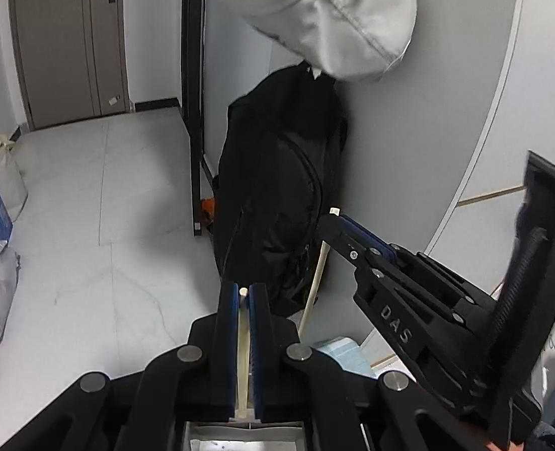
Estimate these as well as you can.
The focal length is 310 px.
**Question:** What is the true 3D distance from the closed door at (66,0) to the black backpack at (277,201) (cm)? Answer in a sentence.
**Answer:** The black backpack at (277,201) lies at a distance from the closed door at (66,0) of about 219.2 centimetres.

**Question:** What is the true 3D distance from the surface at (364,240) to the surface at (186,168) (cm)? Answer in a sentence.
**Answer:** The surface at (186,168) lies at a distance from the surface at (364,240) of about 151.7 centimetres.

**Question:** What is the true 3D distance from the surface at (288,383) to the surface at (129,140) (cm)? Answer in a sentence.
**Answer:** The surface at (129,140) lies at a distance from the surface at (288,383) of about 202.8 centimetres.

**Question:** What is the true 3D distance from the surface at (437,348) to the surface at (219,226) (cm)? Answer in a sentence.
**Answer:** The surface at (219,226) lies at a distance from the surface at (437,348) of about 56.6 centimetres.

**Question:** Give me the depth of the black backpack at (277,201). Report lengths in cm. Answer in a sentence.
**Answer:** The black backpack at (277,201) is at a depth of 42.6 centimetres.

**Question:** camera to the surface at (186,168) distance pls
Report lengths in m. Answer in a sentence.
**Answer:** The distance from the camera to the surface at (186,168) is 1.572 metres.

